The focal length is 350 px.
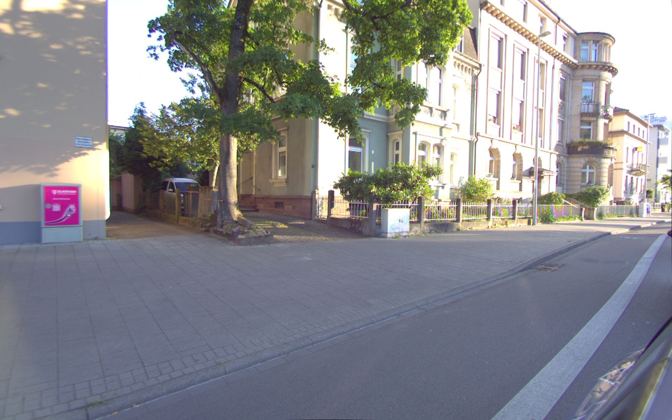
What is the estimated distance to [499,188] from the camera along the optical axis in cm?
2423

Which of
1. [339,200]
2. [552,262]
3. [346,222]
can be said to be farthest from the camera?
[339,200]

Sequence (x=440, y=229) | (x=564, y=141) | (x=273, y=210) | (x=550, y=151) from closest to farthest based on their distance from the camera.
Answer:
(x=440, y=229) → (x=273, y=210) → (x=550, y=151) → (x=564, y=141)

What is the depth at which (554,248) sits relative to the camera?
1045 centimetres

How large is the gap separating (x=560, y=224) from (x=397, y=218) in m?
12.2

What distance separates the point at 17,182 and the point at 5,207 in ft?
1.87

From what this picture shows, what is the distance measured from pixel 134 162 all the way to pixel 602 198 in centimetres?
3264

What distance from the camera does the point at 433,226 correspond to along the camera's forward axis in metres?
13.7

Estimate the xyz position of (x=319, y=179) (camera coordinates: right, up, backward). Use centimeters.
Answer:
(-50, 107, -1452)

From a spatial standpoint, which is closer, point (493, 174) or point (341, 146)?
point (341, 146)

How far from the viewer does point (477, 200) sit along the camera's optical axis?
1897 centimetres

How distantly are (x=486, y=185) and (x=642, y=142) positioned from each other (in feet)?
140

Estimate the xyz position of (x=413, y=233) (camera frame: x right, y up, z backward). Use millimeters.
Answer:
(2996, -976, -12706)

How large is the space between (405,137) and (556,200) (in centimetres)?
1343

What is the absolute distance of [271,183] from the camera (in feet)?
56.9

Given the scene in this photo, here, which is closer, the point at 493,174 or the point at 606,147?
the point at 493,174

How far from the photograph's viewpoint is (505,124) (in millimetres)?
24577

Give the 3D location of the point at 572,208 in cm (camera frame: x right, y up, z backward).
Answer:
(1583, -17, -2287)

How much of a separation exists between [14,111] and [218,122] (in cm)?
432

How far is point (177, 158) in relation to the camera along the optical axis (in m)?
13.4

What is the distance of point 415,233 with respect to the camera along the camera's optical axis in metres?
12.4

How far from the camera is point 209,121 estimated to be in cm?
875

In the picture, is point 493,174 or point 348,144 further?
point 493,174
